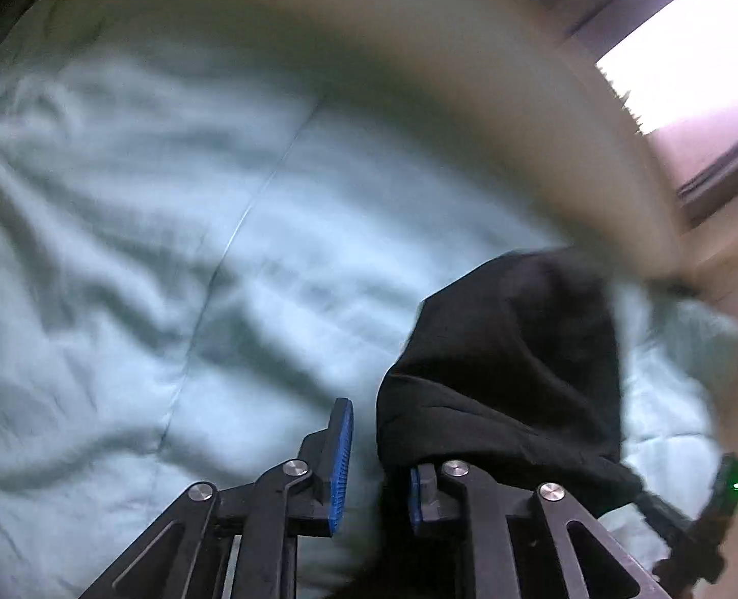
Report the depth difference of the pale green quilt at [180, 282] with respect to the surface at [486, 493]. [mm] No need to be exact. 89
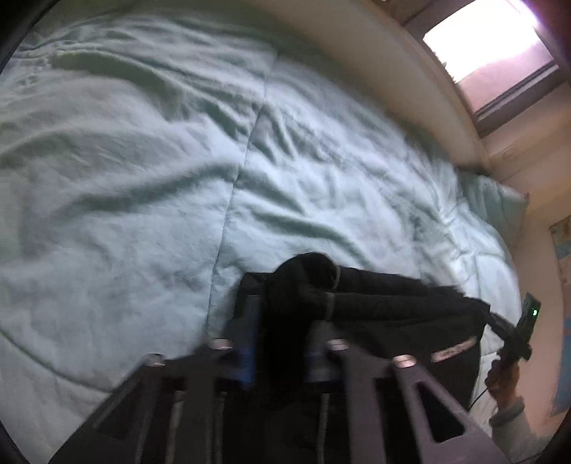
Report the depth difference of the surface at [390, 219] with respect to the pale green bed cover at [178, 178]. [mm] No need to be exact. 189
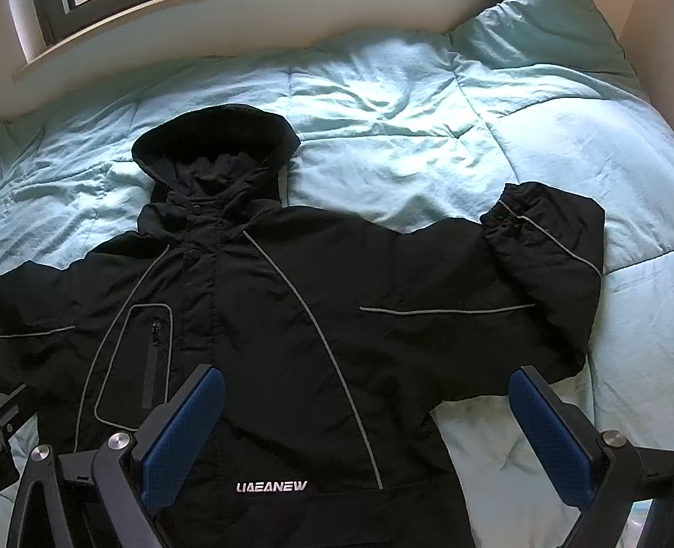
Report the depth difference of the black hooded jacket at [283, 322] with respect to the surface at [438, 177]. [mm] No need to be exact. -119
